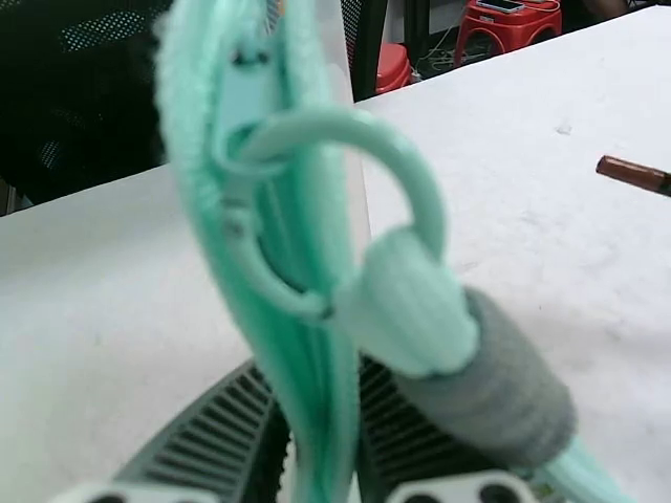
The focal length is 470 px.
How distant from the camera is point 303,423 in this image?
0.327 feet

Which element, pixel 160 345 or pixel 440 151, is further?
pixel 440 151

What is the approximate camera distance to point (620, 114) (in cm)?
41.8

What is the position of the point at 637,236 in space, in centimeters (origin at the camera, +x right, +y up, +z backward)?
(19.6, 1.1, -30.9)

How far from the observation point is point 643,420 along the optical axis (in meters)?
0.222

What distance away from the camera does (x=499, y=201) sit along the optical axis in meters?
0.351

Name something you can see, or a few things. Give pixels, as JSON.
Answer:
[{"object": "zipper ring", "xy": [346, 209]}]

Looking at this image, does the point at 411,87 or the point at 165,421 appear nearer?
the point at 165,421

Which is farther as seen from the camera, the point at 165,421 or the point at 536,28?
the point at 536,28

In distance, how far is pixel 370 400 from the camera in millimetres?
98

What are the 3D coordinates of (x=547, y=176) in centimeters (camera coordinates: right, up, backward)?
(16.3, 5.9, -36.6)

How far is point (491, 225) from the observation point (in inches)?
13.13

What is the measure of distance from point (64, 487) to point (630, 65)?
0.588 meters

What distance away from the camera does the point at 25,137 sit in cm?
48.6

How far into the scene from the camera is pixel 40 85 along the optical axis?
0.443 meters

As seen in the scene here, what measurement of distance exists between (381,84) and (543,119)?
0.941 meters

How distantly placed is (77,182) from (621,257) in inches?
21.10

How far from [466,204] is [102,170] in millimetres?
402
